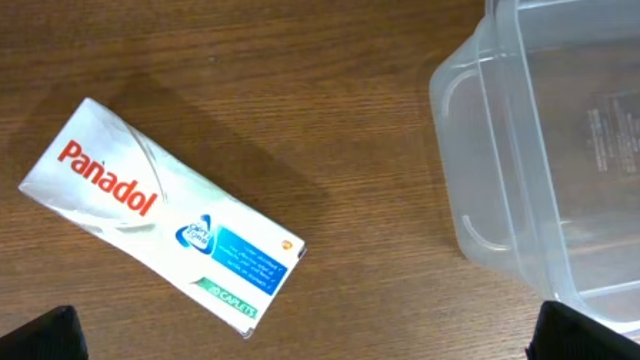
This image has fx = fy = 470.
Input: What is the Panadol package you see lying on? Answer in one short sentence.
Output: It is lying on a brown wooden surface.
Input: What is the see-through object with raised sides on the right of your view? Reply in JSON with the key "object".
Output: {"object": "plastic container"}
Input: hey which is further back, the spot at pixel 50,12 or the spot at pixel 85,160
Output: The spot at pixel 50,12
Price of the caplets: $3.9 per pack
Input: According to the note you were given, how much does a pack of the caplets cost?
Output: $3.9 per pack
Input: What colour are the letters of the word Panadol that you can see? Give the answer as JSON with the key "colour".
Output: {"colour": "red"}
